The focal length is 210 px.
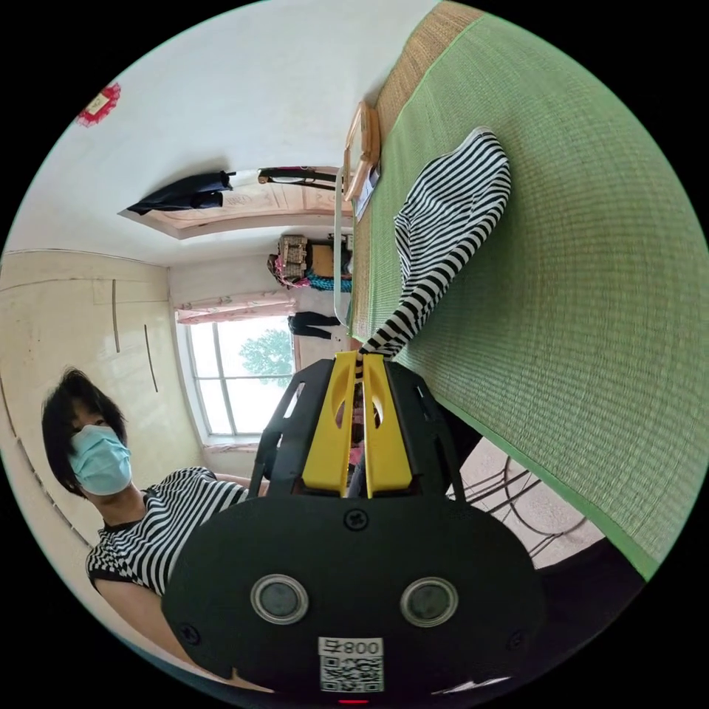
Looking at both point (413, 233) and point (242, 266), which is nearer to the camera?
point (413, 233)

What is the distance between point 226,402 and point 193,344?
1250mm

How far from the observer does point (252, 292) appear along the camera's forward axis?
2.82 meters

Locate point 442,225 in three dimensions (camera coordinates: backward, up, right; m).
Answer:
(-0.300, 0.236, 0.156)

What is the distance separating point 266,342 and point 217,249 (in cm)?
164.2

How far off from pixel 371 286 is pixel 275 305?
256.6 cm

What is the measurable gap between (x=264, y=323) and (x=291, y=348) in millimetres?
625

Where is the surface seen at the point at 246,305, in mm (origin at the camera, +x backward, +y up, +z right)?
(-2823, 828, -1617)

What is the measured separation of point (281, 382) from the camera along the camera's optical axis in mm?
3541

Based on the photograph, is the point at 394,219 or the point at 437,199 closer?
the point at 437,199

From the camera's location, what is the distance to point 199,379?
10.574 feet

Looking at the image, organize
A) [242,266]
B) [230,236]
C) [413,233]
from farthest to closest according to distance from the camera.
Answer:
[242,266], [230,236], [413,233]

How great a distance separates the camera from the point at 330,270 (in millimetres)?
2438

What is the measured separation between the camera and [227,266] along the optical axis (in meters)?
2.57

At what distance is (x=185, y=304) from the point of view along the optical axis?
8.347 ft

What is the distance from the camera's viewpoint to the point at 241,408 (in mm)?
3576

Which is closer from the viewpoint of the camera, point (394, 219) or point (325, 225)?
point (394, 219)

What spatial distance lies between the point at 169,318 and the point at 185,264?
0.92 meters

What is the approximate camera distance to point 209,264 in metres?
2.47

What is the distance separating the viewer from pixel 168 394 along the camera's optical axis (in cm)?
253.5

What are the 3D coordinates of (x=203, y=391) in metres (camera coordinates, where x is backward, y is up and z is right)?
(-3.321, -0.584, -2.861)

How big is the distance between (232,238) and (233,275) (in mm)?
806

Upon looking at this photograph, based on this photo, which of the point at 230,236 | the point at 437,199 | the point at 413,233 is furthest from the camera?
the point at 230,236
